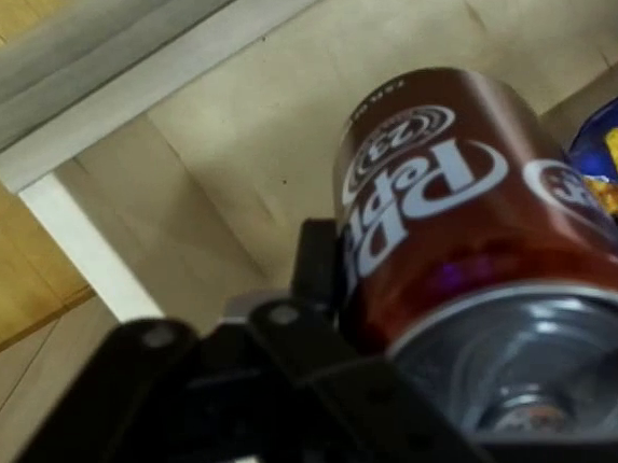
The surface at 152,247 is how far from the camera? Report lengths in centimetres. 25.2
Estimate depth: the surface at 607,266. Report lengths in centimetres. 12.6
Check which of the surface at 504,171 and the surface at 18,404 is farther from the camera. surface at 18,404
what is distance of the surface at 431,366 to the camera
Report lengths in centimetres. 12.5
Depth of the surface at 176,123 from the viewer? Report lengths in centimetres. 31.1
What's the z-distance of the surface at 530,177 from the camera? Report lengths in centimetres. 14.5
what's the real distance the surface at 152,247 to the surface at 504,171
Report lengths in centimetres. 13.8
